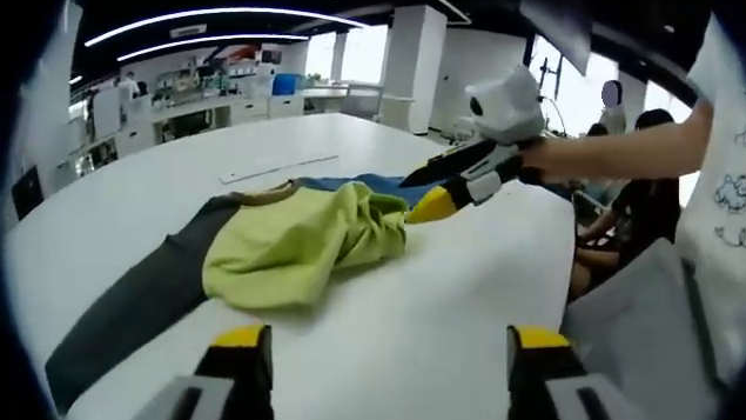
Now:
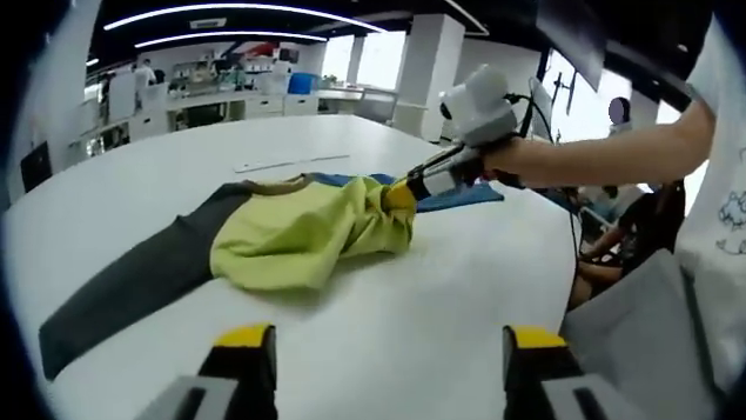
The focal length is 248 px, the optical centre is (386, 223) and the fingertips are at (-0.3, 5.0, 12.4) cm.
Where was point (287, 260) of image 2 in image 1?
[280, 274]
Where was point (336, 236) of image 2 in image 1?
[329, 246]
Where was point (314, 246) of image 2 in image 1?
[306, 257]
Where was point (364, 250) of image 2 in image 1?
[359, 260]
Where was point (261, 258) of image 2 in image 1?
[253, 274]
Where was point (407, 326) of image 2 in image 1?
[406, 334]
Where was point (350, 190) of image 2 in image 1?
[341, 196]
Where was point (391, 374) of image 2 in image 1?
[392, 383]
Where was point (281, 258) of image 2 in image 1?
[273, 272]
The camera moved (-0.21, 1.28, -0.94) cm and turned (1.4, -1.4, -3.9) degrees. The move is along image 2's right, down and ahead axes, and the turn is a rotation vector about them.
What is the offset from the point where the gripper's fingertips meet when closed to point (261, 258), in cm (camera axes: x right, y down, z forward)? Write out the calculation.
Match in image 1: (253, 274)
Lens distortion: too large to triangulate
Depth ~ 24.3 cm
Right of the camera ~ -13.6 cm
Down from the camera ~ 3.7 cm
Offset = (right, down, depth) - fingertips = (-13.6, 3.7, 24.3) - (-0.3, 5.0, 12.4) = (-13.3, -1.3, 11.9) cm
Would the fingertips close on that exact spot? no
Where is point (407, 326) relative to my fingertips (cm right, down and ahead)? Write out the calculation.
Match in image 1: (406, 334)
Lens distortion: too large to triangulate
Depth ~ 22.2 cm
Right of the camera ~ 2.0 cm
Down from the camera ~ 9.8 cm
Offset = (right, down, depth) - fingertips = (2.0, 9.8, 22.2) - (-0.3, 5.0, 12.4) = (2.3, 4.8, 9.8) cm
Would the fingertips close on that exact spot? no
